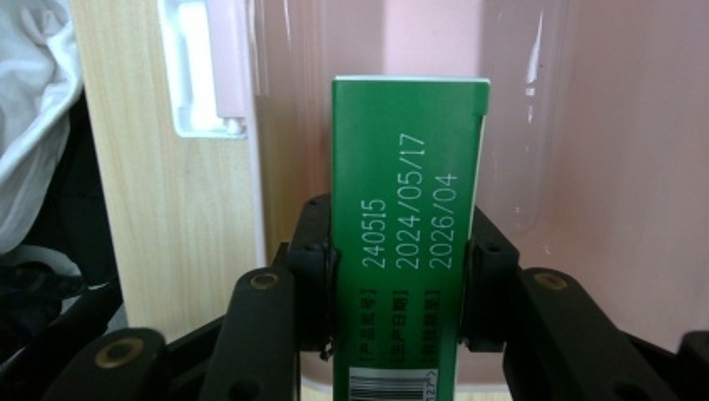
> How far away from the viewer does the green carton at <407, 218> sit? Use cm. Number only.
7.4
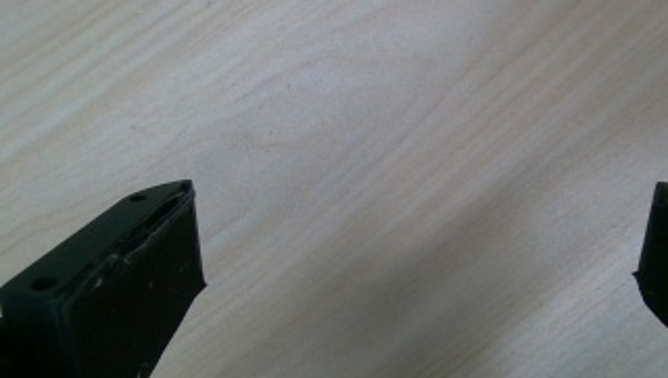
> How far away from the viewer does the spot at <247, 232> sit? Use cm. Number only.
14.4
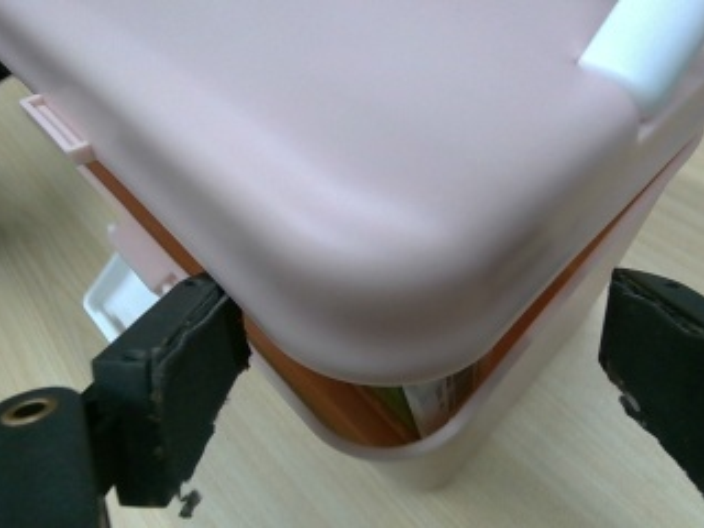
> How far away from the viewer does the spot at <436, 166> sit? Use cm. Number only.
6.9
